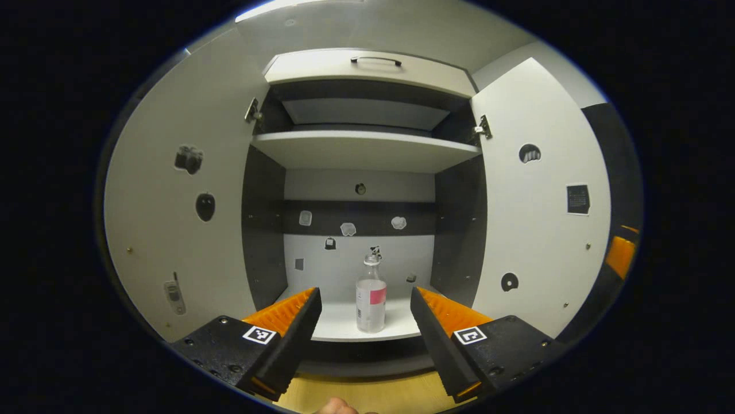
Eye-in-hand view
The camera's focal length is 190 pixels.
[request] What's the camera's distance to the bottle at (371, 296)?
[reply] 30.2cm
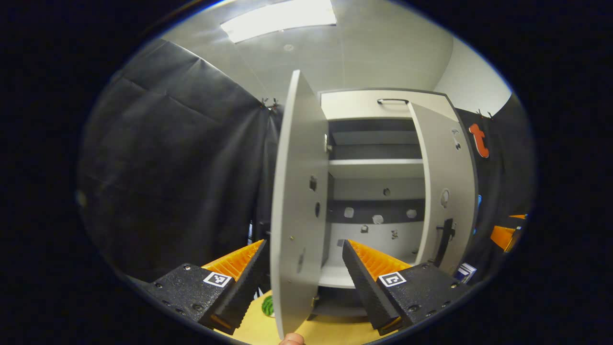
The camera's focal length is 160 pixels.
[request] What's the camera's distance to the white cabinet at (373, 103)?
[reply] 44.4cm
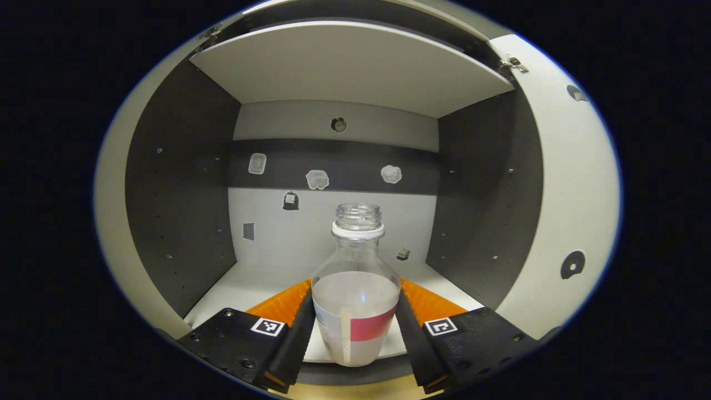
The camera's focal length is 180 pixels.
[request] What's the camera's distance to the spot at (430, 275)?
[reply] 35.1cm
